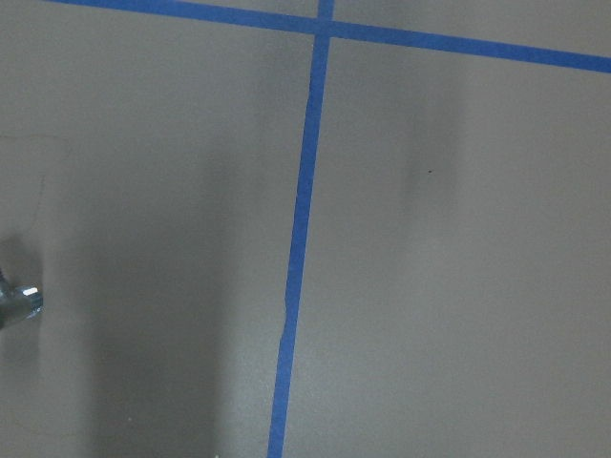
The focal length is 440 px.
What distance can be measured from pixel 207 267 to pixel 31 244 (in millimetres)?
115

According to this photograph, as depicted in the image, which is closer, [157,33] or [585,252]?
[157,33]

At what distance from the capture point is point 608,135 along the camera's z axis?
0.30m

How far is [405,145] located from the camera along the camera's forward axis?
0.29m

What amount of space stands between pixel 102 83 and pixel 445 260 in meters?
0.25

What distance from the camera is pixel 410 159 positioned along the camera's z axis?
0.29m

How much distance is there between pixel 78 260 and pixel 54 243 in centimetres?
1.9

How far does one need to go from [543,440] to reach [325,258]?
0.20 m

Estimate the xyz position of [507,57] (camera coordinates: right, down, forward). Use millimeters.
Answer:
(133, -112, 291)

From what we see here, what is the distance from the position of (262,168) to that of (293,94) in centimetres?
5.2

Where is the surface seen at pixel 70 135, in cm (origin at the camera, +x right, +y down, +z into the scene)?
(-15.1, -5.9, 28.2)

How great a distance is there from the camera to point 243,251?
292 millimetres

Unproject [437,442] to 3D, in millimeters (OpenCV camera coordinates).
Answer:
(92, 150, 307)

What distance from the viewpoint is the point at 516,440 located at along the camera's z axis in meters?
0.31

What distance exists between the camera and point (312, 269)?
0.29 meters

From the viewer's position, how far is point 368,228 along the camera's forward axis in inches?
11.62

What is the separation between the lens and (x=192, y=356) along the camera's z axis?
0.968ft

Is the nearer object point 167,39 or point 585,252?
point 167,39

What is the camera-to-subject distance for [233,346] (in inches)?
11.65

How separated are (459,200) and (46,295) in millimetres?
281
